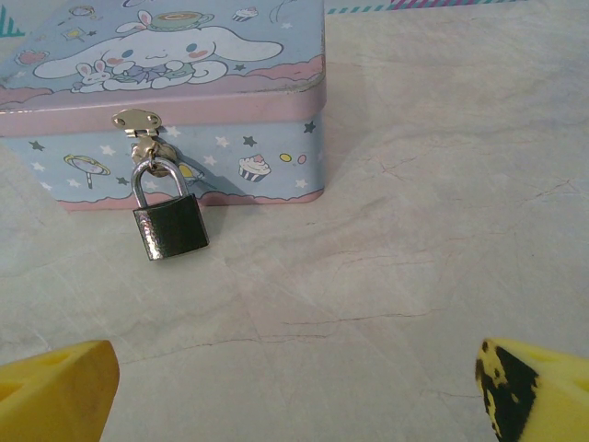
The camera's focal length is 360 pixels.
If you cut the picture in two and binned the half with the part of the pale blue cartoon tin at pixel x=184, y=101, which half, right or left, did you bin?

left

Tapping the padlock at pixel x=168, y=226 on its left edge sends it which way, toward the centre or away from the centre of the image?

toward the centre

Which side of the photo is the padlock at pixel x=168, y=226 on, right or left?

left

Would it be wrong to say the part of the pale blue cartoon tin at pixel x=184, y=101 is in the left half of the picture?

no

